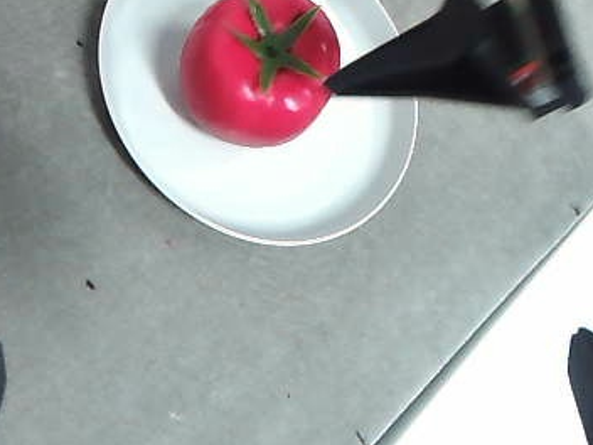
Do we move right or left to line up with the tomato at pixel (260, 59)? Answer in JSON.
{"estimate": "left"}

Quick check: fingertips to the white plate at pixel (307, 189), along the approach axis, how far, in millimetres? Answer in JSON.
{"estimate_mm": 284}

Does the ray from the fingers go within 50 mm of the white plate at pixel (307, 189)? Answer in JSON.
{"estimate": false}

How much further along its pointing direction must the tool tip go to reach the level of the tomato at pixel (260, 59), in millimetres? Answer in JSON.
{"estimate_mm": 249}

